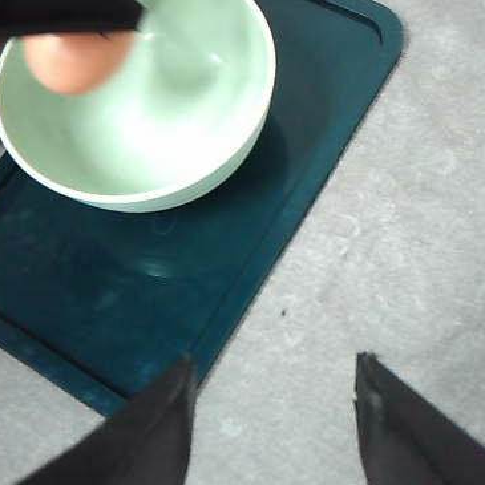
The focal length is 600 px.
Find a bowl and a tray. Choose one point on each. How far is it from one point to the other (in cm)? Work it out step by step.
Bowl: at (145, 142), depth ≈ 33.0 cm
Tray: at (95, 295), depth ≈ 30.8 cm
Difference in the image plane ≈ 8.4 cm
Depth difference = 33.0 - 30.8 = 2.2 cm
Straight-line distance = √(difference in the image plane² + depth difference²) = √(8.4² + 2.2²) = 8.7 cm
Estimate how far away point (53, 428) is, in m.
0.291
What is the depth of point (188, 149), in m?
0.326
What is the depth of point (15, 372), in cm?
30.2
